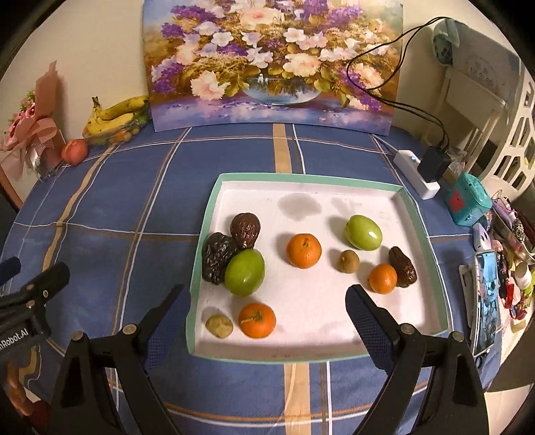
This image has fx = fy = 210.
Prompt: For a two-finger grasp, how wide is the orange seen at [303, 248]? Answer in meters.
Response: About 0.036 meters.

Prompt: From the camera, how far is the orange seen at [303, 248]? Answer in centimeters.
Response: About 20.9 centimeters.

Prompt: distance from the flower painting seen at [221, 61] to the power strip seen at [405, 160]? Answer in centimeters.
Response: About 42.8 centimeters.

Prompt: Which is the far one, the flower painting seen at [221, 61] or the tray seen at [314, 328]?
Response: The flower painting.

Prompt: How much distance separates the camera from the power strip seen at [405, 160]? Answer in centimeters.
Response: About 32.7 centimeters.

